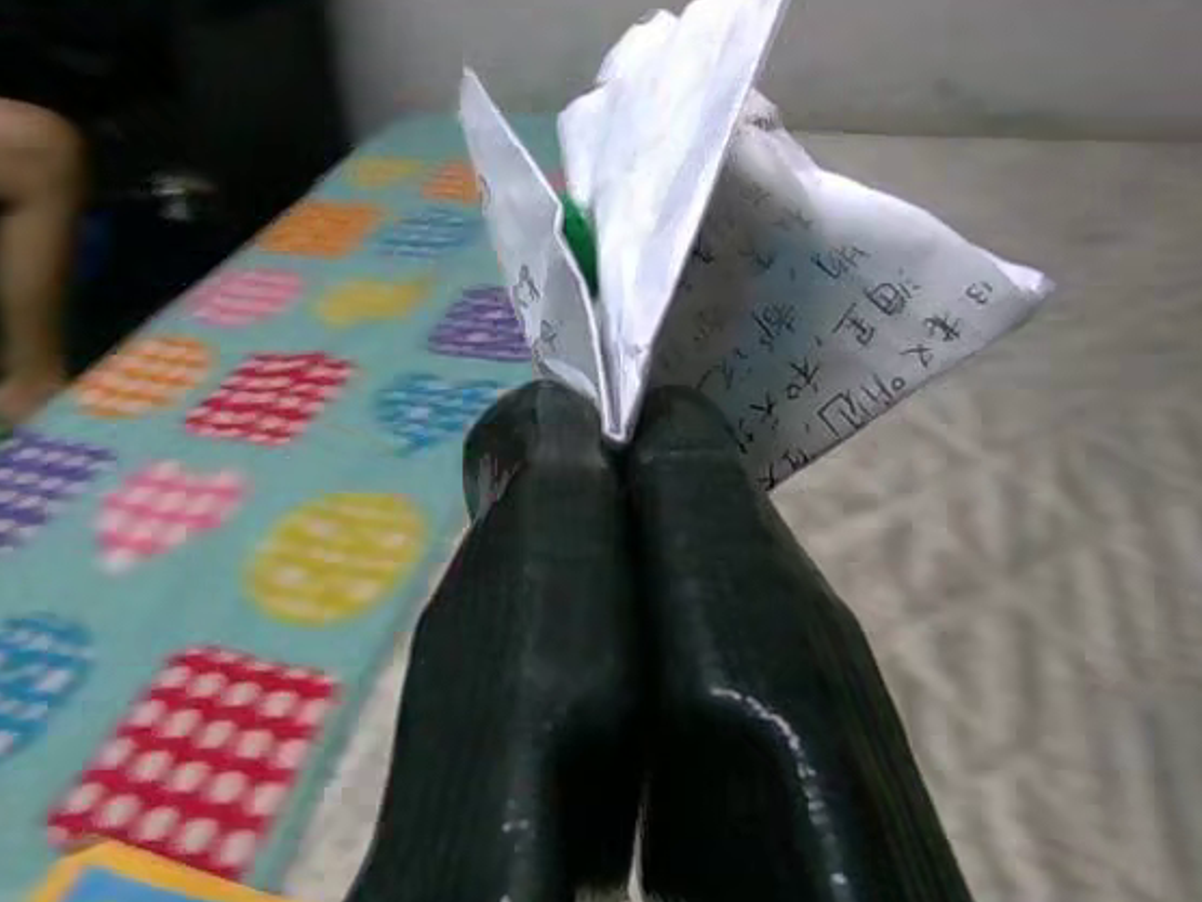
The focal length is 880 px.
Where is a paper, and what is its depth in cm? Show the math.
Pixel: (779, 286)
Opposite edges: (618, 44), (859, 426)
Span in pixels = √((859 − 618)² + (426 − 44)²) = 452 px
Actual span ≈ 5.9 cm
Depth = focal length × actual span ÷ span in pixels = 880 × 5.9 ÷ 452 = 11.5 cm
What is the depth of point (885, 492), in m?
0.641
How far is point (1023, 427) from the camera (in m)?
0.684
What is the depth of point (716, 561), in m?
0.065
